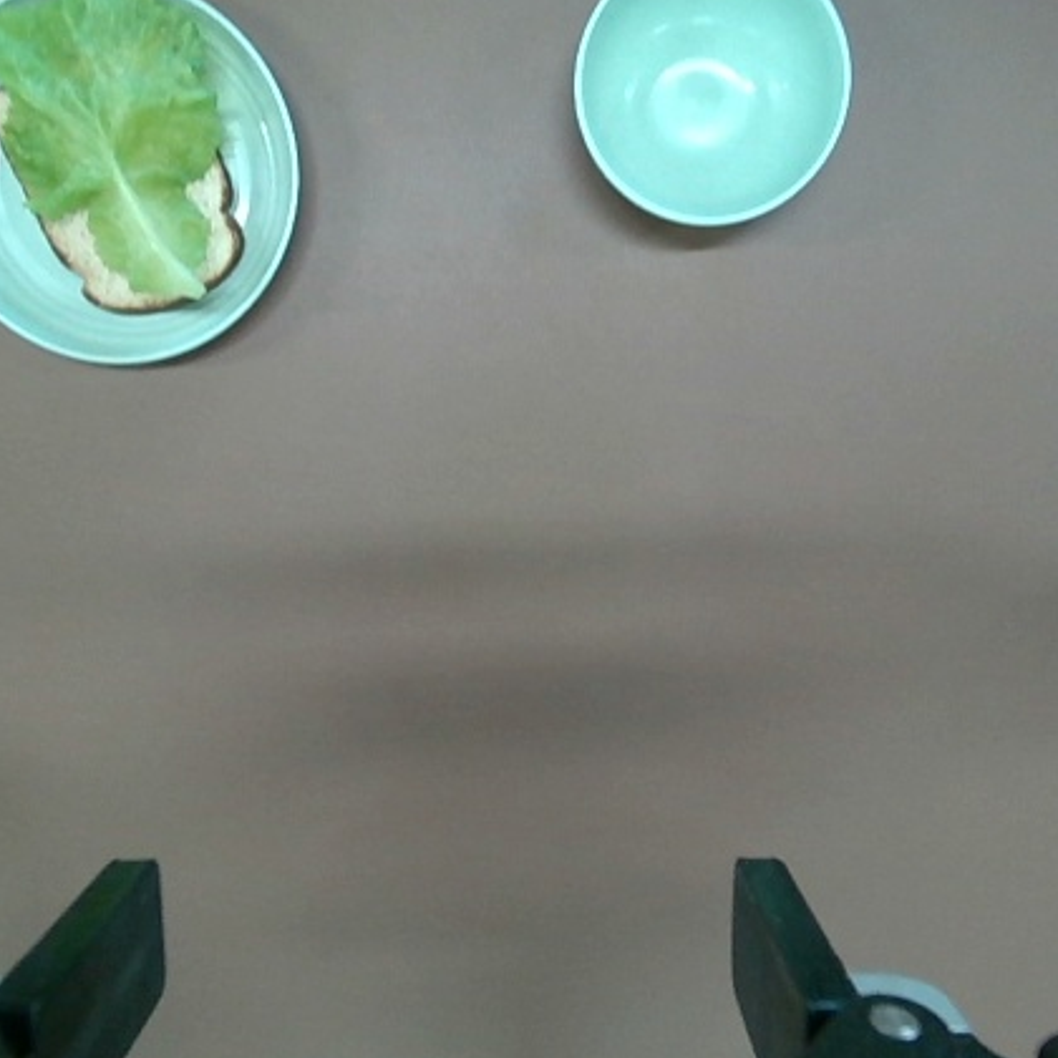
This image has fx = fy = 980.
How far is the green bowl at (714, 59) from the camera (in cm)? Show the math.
Real span ~ 13.5 cm
Opposite edges: (575, 81), (850, 81)
Span in pixels = 850 - 575 = 275 px
Distance from the camera = focal length * real span / span in pixels = 980 * 13.5 / 275 = 48.1 cm
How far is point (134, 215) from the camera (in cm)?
49.5
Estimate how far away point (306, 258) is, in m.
0.543
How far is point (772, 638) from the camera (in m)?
0.578
